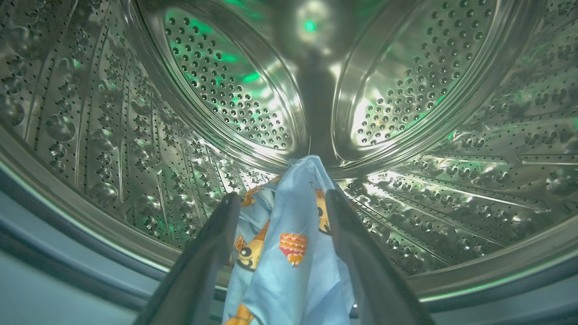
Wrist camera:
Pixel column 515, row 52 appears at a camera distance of 22.3 cm.
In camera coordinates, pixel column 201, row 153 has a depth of 33.9 cm.
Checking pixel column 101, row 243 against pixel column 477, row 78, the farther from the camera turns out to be pixel column 477, row 78.
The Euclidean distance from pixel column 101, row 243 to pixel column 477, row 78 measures 42.2 cm.
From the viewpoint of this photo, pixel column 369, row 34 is 27.8 cm away.
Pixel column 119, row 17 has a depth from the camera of 25.3 cm.
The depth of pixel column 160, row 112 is 30.9 cm.
